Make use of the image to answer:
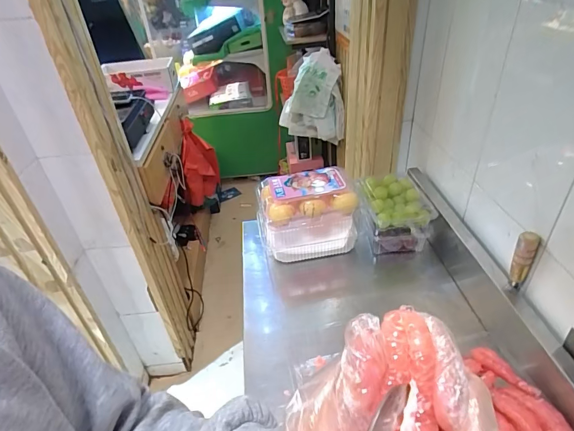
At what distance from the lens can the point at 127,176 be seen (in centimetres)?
103.1

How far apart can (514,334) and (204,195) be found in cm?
164.8

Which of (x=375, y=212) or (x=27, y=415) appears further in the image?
(x=375, y=212)

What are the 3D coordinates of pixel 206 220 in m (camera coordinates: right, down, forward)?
(-0.462, 0.030, 2.112)

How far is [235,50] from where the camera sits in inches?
77.65

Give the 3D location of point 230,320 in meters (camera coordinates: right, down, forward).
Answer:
(-0.260, 0.485, 1.703)

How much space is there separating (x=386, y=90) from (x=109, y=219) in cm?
80.2

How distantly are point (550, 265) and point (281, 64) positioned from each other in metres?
1.78

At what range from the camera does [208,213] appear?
210.8cm

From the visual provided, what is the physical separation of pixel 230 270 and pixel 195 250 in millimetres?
215

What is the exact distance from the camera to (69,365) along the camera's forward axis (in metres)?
0.24

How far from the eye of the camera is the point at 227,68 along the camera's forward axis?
2.36 metres

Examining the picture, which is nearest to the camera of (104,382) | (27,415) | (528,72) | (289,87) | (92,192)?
(27,415)

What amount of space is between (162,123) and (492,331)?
120.5 centimetres

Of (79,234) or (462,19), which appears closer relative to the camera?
(462,19)

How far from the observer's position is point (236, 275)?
6.205 feet

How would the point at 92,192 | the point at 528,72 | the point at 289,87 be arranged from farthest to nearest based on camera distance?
1. the point at 289,87
2. the point at 528,72
3. the point at 92,192

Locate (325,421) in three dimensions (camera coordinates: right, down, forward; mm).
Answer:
(16, 86, 154)

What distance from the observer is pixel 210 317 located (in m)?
1.73

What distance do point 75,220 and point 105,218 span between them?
79 millimetres

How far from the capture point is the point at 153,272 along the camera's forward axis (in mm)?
1184

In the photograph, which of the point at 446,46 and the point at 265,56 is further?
the point at 265,56

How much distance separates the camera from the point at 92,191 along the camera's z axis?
96.0 centimetres
